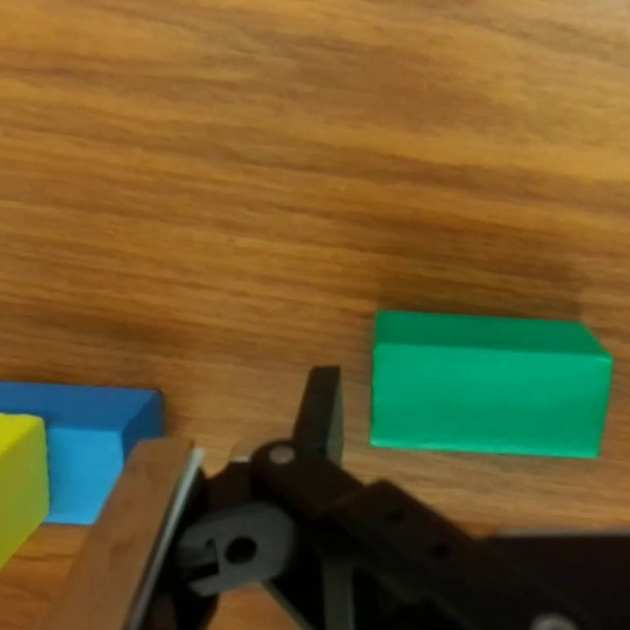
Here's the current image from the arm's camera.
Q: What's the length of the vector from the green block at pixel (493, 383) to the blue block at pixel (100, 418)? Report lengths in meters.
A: Straight line: 0.104 m.
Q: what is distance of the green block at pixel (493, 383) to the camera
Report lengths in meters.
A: About 0.157 m.
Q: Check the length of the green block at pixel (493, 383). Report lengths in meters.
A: 0.058 m.
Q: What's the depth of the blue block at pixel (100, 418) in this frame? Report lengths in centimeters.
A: 17.0 cm or so.
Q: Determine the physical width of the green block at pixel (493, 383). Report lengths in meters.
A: Roughly 0.037 m.
